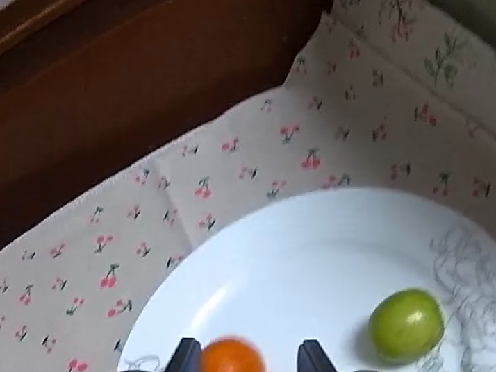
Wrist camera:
[request] Determine the physical width of the oval green fruit. Measure in millimetres. Leave out the unit.
[reply] 31
[request] What depth does the camera see the plate at in millimetres? Leave out the unit.
[reply] 274
[request] Where along the depth axis is the oval green fruit, counting from the camera in millimetres? Leave out the unit.
[reply] 200
